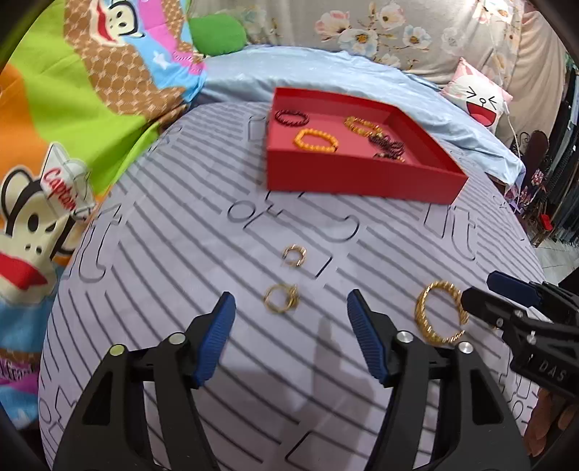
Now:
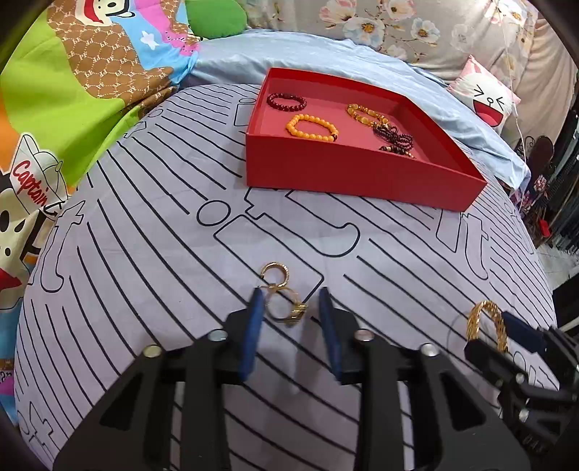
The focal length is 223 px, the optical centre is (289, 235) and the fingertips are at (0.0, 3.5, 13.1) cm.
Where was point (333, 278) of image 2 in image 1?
[339, 257]
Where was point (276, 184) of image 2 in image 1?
[290, 188]
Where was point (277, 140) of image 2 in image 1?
[289, 154]
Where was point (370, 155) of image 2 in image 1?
[366, 162]
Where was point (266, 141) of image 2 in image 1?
[280, 154]
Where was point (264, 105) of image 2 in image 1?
[273, 122]
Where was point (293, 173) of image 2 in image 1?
[303, 179]
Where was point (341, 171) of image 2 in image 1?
[342, 176]
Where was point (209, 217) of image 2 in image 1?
[238, 214]
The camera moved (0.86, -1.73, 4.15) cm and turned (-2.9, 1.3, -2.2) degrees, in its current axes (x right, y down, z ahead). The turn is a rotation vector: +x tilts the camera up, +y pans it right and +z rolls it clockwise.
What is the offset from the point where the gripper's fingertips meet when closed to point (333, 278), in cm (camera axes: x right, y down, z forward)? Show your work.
Match in image 1: (339, 257)
Lens distortion: small
Without the rotation = (339, 257) rotated by (2.9, -1.3, 2.2) degrees = (333, 247)
Disparity in y = 247 - 278 = -31 px
Pixels from centre = 247 - 235 = 12 px
Depth = (focal length · move down - pixels from centre · move ahead) / disparity = (223 · (-1.73) - 12 · 4.15) / (-31) = (-385.79 - 49.8) / (-31) = -435.59 / (-31) = 14.1 cm
Right of the camera = (x - centre x) · depth / focal length = (333 - 289) · 14.1 / 223 = 2.8 cm
Down from the camera = (y - centre y) · depth / focal length = (278 - 235) · 14.1 / 223 = 2.7 cm
From the fingertips = (right, down, depth) - fingertips = (2.8, 2.7, 14.1) - (0.0, 3.5, 13.1) = (2.8, -0.8, 1.0) cm
Between the fingers? maybe
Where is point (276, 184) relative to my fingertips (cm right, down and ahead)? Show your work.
Match in image 1: (290, 188)
Lens distortion: small
Without the rotation = (290, 188) rotated by (2.9, -1.3, 2.2) degrees = (287, 176)
Disparity in x = 287 - 276 = 11 px
Pixels from centre = 287 - 289 = -2 px
Depth = (focal length · move right - pixels from centre · move ahead) / disparity = (223 · 0.86 - (-2) · 4.15) / 11 = (191.78 - (-8.3)) / 11 = 200.08 / 11 = 18.2 cm
Right of the camera = (x - centre x) · depth / focal length = (276 - 289) · 18.2 / 223 = -1.1 cm
Down from the camera = (y - centre y) · depth / focal length = (184 - 235) · 18.2 / 223 = -4.2 cm
From the fingertips = (right, down, depth) - fingertips = (-1.1, -4.2, 18.2) - (0.0, 3.5, 13.1) = (-1.1, -7.7, 5.1) cm
Between the fingers? no
